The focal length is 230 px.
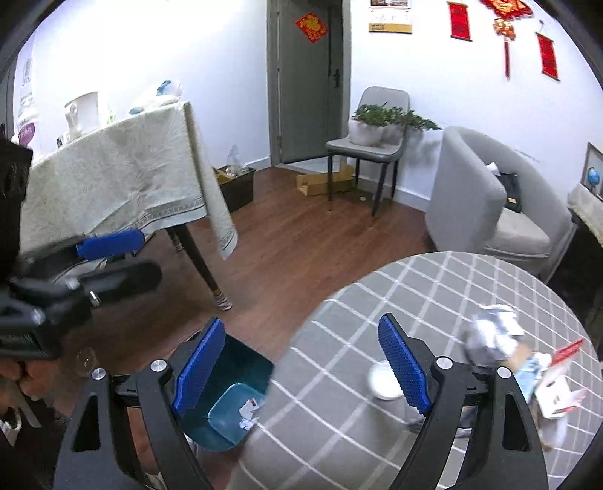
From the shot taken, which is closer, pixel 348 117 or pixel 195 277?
pixel 195 277

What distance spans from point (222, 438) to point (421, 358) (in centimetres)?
64.8

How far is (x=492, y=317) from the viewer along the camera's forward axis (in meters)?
0.136

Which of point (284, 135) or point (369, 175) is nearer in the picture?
point (369, 175)

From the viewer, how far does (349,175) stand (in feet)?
5.380

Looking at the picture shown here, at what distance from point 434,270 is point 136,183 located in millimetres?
569

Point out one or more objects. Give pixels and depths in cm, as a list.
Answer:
- black crate (237, 185): 141.1 cm
- cream cloth (113, 170): 33.7 cm
- bin (245, 369): 56.8 cm
- crumpled foil ball (490, 336): 12.9 cm

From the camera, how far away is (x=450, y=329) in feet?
0.602

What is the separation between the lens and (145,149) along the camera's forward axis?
0.375 m

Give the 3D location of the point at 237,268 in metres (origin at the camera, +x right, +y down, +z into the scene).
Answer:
(-0.292, 0.065, 1.042)

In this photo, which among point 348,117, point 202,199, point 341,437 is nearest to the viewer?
point 341,437

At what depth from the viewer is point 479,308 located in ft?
0.649

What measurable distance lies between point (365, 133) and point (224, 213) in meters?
0.996

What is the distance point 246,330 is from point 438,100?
1646 millimetres

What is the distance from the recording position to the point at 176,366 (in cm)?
7.0

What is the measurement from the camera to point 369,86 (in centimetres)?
126.1

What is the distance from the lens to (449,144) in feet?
2.538

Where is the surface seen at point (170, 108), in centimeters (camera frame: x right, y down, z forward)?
(-28.3, -31.5, 36.8)
